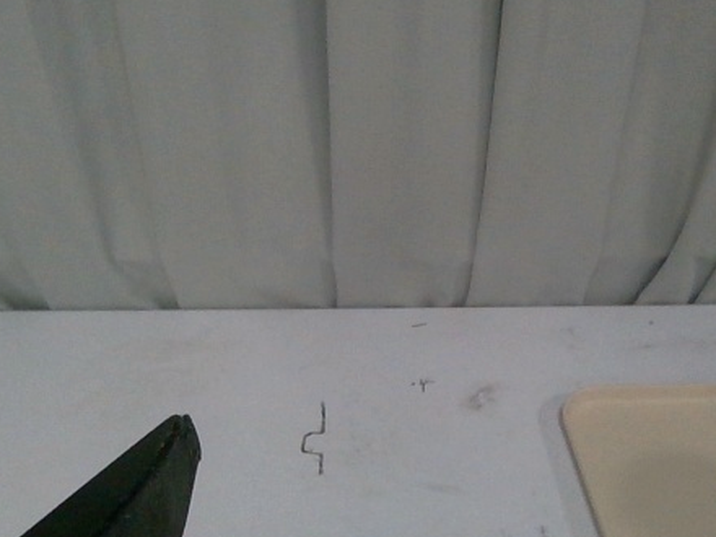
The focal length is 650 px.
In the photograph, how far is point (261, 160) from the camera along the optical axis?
1.634 ft

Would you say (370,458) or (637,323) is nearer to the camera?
(370,458)

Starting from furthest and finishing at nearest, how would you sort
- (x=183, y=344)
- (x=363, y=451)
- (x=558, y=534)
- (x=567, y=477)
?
(x=183, y=344), (x=363, y=451), (x=567, y=477), (x=558, y=534)

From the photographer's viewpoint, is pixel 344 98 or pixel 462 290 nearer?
pixel 344 98

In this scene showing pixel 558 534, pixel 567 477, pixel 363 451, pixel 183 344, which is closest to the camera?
pixel 558 534

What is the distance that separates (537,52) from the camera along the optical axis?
44.4 centimetres

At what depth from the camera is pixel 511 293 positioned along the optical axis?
58.1 cm

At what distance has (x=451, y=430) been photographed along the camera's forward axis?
45.8 cm

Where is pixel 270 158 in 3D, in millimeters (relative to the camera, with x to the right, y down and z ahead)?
(-65, -83, 498)

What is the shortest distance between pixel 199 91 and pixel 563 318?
1.189 ft

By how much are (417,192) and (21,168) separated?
30.0cm

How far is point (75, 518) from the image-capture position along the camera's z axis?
76 millimetres

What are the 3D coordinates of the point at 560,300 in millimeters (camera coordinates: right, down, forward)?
(187, 29, 589)

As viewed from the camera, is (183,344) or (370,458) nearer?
(370,458)

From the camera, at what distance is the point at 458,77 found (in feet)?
1.50

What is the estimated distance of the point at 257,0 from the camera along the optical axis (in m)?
0.44

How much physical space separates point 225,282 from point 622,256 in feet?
1.15

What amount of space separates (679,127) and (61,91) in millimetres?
457

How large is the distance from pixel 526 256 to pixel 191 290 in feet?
0.97

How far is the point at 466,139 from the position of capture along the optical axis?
0.48m

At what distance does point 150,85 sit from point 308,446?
0.27 m

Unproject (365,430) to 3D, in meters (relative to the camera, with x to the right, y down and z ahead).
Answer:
(0.006, 0.115, 0.461)

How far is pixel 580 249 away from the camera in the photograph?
0.55 metres
